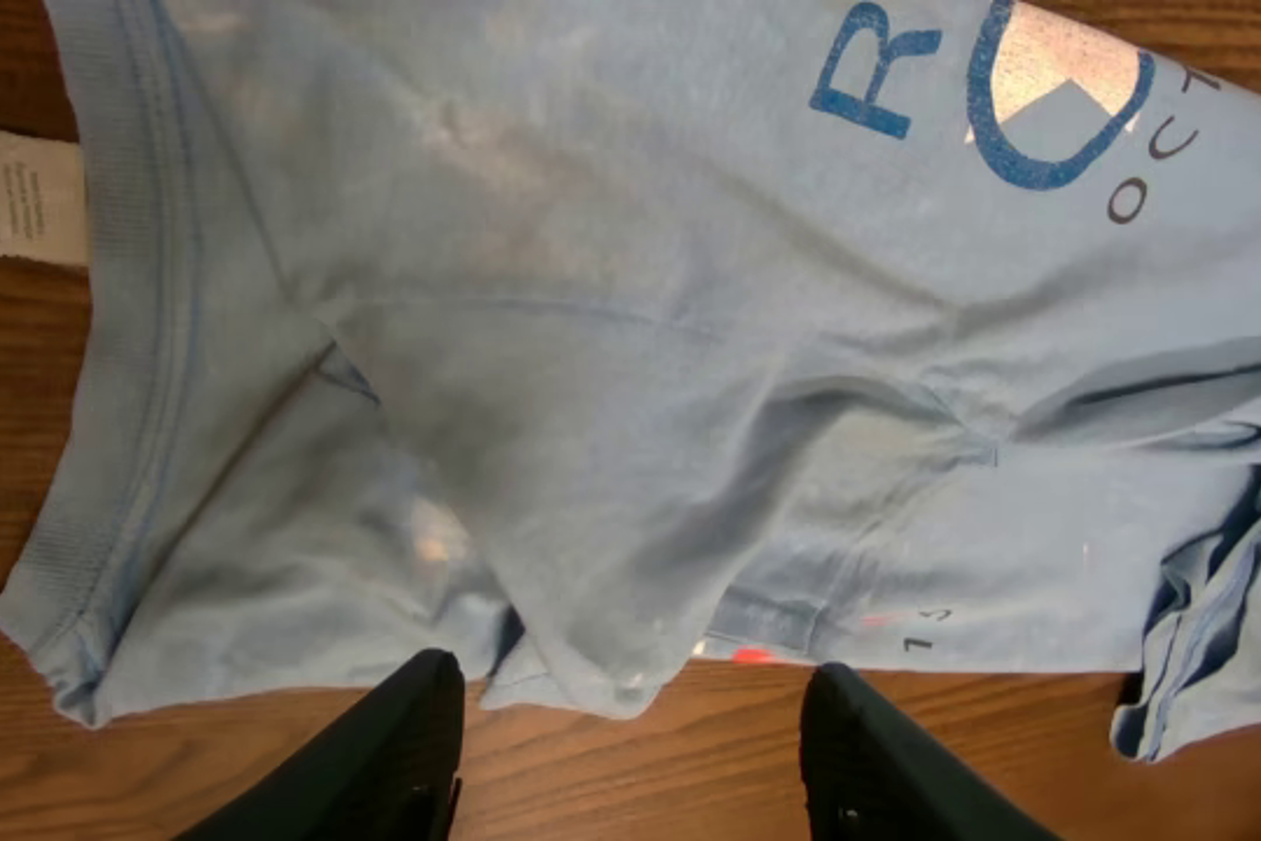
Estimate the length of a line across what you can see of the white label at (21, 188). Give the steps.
Real size ~ 2.7 cm
Endpoints: (11, 255), (30, 135)
Size in pixels = sqrt((30 - 11)**2 + (255 - 135)**2) = 121 px
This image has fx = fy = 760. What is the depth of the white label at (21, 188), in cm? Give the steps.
Depth = focal length * real size / size in pixels = 760 * 2.7 / 121 = 17.0 cm
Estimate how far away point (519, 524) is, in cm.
21.0
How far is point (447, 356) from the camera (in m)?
0.197
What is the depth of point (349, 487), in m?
0.204
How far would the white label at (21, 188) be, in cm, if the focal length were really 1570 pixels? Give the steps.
Depth = focal length * real size / size in pixels = 1570 * 2.7 / 121 = 35.0 cm
